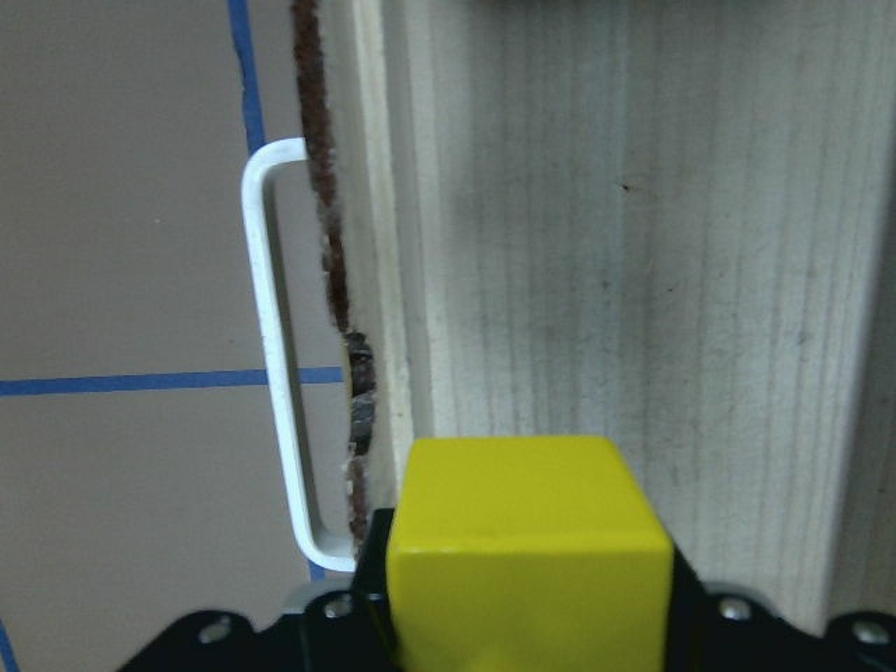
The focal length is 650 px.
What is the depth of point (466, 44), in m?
0.228
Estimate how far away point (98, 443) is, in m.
0.416
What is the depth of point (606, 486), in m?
0.131
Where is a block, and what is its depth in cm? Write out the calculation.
Location: (525, 553)
Edges: (388, 553), (672, 553)
Span in the image = 672 - 388 = 284 px
True span ≈ 5.0 cm
Distance = focal length × true span / span in the image = 650 × 5.0 / 284 = 11.4 cm
